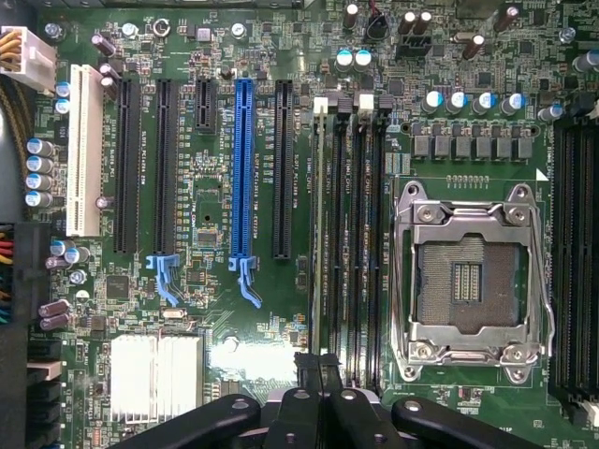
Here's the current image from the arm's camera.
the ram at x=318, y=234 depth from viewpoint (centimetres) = 18.8
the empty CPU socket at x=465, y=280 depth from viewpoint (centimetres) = 18.7
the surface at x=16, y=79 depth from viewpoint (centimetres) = 18.0
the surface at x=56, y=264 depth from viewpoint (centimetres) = 18.4
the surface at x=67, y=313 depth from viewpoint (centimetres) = 19.4
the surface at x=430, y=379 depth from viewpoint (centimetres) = 18.9
